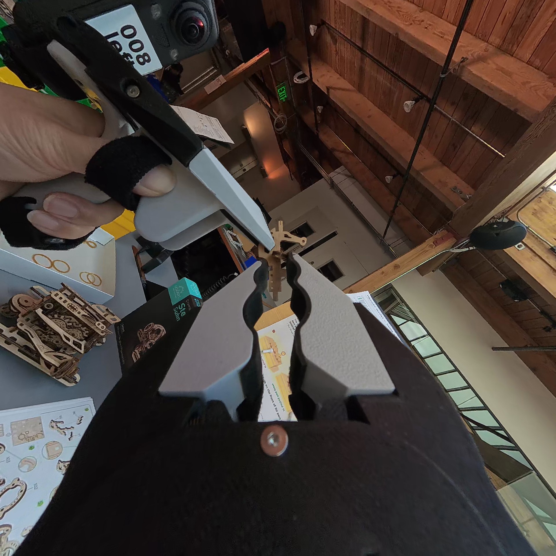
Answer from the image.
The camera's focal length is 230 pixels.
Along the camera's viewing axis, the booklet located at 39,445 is 259 mm out.
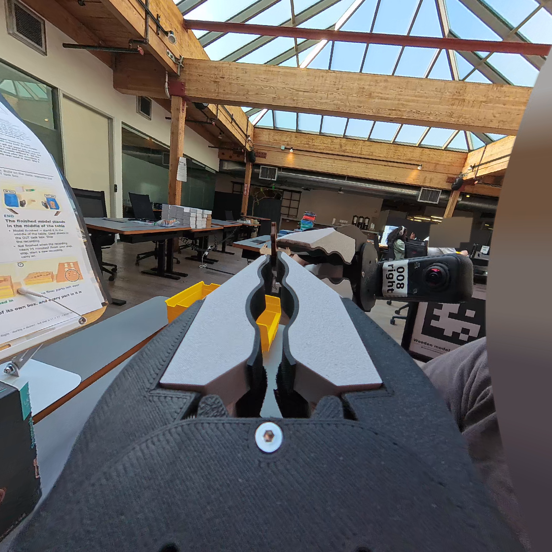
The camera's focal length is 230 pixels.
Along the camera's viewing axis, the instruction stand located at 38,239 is 367 mm out.
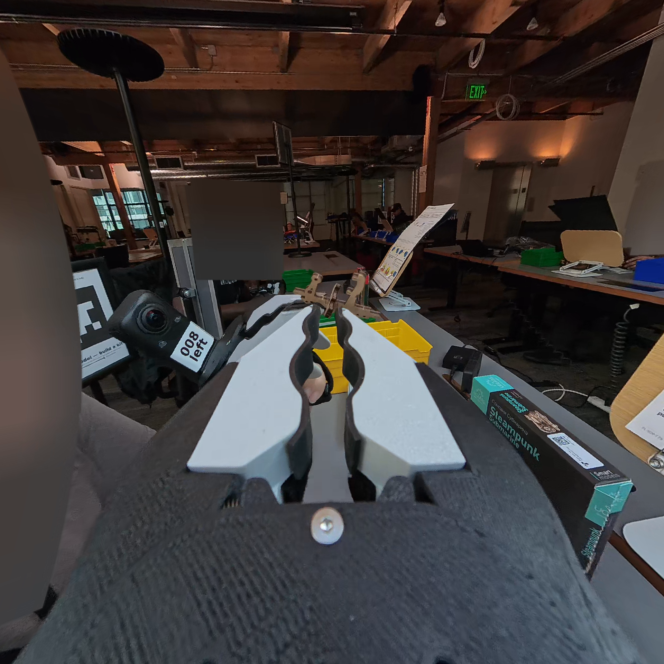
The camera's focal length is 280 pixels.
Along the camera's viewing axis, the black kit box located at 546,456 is 300 mm out.
